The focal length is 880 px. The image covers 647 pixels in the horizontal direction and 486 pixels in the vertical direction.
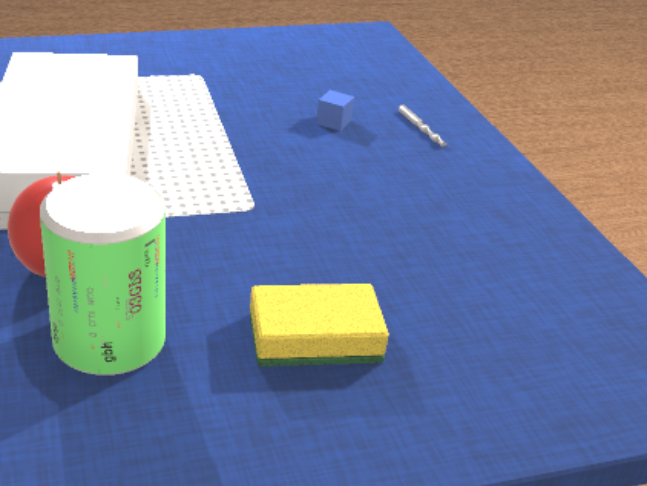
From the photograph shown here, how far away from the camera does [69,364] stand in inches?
21.63

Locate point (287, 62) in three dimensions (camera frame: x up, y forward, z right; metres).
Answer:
(0.201, 0.979, -0.040)

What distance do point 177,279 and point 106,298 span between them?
0.425ft

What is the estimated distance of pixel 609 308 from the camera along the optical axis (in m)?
0.667

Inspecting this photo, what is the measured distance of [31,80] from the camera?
2.624ft

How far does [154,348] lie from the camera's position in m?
0.561

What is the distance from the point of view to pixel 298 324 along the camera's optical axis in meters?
0.574

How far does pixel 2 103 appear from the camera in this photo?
2.487 ft

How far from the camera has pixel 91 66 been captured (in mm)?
836

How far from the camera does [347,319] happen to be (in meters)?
0.583

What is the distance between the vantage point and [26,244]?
58.6 centimetres

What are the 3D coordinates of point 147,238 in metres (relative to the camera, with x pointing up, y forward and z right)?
(0.003, 0.507, -0.102)

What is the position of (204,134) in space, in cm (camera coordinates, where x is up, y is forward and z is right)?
(10.2, 82.5, -11.2)

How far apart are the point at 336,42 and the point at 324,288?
0.508 m
